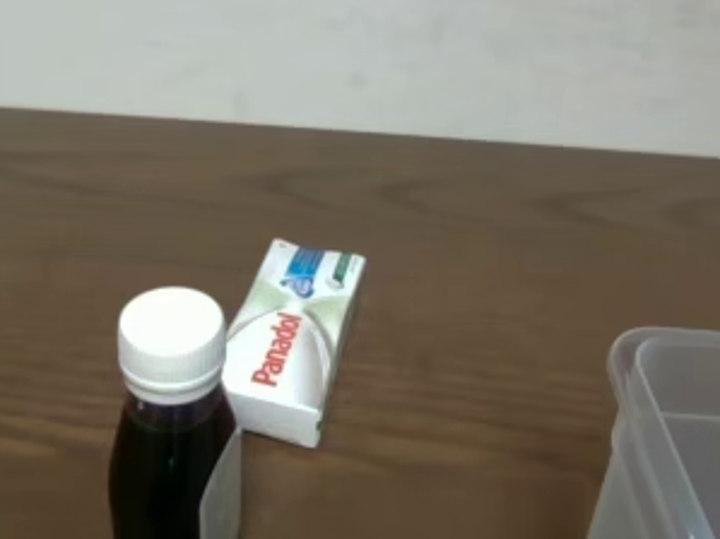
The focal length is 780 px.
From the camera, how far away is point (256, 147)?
1.901ft

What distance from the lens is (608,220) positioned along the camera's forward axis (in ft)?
1.746

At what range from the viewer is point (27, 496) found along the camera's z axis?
30.0 cm

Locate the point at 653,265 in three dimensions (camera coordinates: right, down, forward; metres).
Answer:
(0.182, -0.003, 0.489)

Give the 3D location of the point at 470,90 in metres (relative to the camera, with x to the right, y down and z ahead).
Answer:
(0.084, -0.138, 0.597)

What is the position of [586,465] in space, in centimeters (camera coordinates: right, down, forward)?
(9.7, 8.4, 34.3)

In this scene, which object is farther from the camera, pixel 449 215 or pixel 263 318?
pixel 449 215

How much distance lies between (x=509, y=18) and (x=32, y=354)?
0.398 metres

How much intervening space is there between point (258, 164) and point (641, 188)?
0.924ft

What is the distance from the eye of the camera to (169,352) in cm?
21.0

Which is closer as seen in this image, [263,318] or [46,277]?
[263,318]

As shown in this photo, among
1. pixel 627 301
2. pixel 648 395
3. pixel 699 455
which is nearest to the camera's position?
pixel 648 395

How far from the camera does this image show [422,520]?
31.0 cm

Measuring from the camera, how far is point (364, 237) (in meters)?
0.486

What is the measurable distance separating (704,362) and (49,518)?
0.238m

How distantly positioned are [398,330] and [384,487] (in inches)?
4.15

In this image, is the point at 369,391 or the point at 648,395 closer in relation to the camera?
the point at 648,395

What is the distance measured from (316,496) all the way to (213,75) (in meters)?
0.376

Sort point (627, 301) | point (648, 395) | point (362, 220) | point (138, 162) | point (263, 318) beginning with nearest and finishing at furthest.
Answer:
point (648, 395)
point (263, 318)
point (627, 301)
point (362, 220)
point (138, 162)

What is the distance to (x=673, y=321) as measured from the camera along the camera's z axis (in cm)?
44.1

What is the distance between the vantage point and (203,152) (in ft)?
1.863

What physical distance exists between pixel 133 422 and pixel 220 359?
3.0cm

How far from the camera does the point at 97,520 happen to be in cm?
29.4
